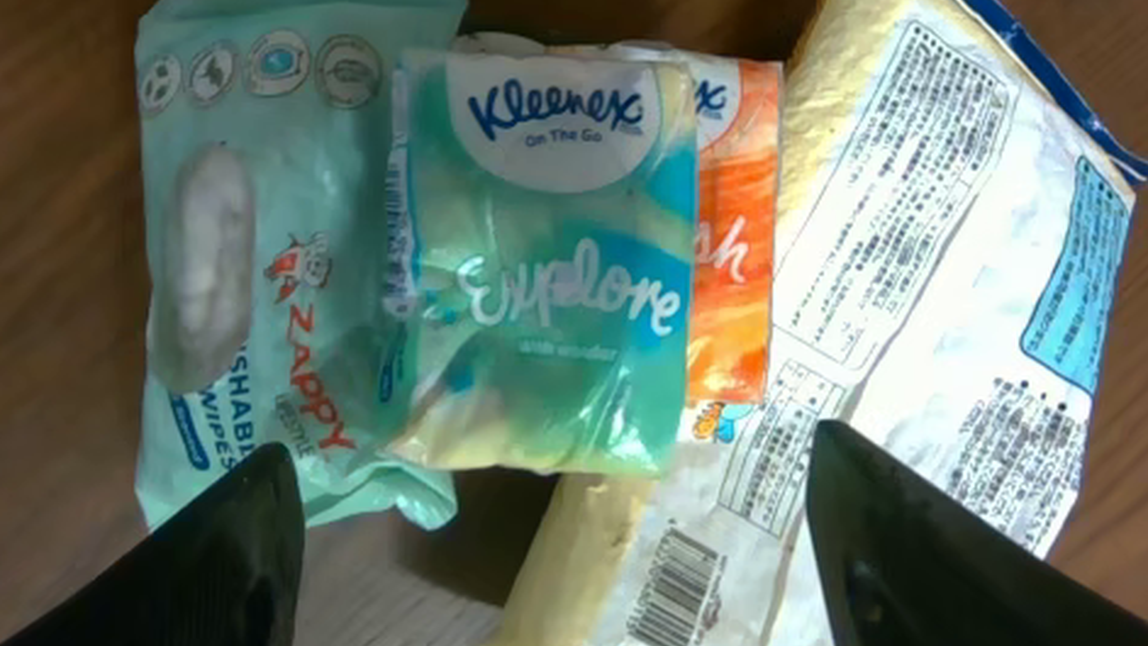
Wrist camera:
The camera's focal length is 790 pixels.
### Should I advise someone starting from the teal tissue pack seen at (x=544, y=279) to search to the right in the image for the mint-green wipes pack seen at (x=240, y=303)?
no

### From the camera's view, does putting your hand on the right side of the teal tissue pack seen at (x=544, y=279) and pushing move the teal tissue pack seen at (x=544, y=279) toward the mint-green wipes pack seen at (x=240, y=303)?
yes

